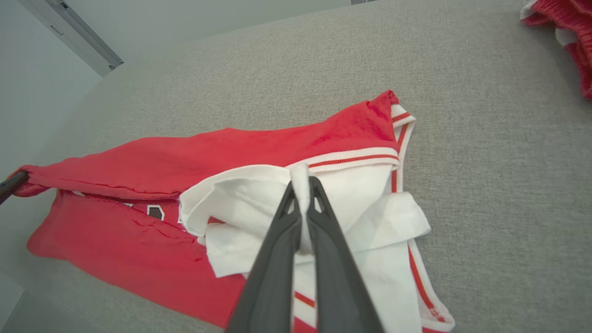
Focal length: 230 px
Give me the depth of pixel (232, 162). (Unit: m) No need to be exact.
0.20 m
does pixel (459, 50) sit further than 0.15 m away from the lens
Yes
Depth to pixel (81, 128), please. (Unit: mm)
393 mm
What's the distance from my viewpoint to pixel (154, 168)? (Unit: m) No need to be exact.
0.23 m
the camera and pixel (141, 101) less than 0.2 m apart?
No
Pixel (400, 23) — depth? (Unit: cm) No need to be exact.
26 cm
